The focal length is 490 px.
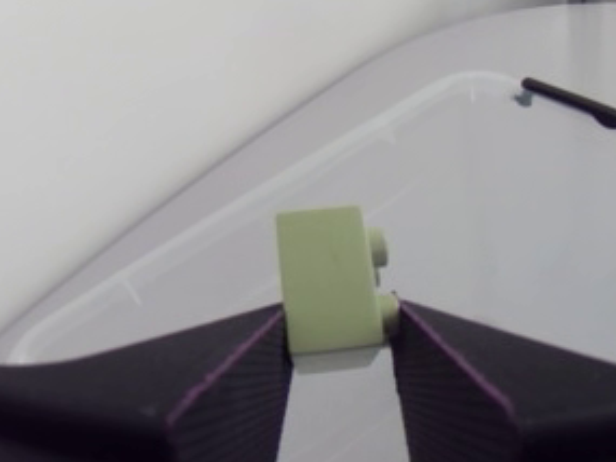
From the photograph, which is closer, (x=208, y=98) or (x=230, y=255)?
(x=230, y=255)

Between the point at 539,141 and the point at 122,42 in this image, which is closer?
the point at 539,141

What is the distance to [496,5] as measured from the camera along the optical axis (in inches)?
36.40

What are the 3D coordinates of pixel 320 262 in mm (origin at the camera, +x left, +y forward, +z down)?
(-3, 101, 6)

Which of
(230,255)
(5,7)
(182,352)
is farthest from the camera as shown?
(5,7)

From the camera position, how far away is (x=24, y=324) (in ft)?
1.53

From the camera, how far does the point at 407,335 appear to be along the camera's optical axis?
9.3cm

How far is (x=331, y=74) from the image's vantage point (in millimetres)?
684

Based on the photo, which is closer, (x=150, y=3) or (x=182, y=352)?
(x=182, y=352)

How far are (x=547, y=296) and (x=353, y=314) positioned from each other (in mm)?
283

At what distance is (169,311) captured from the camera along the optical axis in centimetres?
21.2

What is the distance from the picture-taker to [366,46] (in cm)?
71.1

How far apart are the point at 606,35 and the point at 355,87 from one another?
1.309ft

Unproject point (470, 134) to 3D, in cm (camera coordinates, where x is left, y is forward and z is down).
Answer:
(-9.1, 26.0, -5.3)

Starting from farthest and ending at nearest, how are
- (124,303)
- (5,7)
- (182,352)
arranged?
(5,7), (124,303), (182,352)

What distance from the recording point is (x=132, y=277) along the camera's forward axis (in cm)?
19.9

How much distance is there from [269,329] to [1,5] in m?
0.46

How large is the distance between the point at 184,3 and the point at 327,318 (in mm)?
502

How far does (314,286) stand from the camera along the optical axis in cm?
9.9

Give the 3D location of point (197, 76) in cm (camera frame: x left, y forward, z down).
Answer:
(13.2, 54.5, -17.9)

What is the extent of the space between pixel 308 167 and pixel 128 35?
0.35 meters

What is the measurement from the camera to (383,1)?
0.70 m

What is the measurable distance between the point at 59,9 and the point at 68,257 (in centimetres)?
26.9
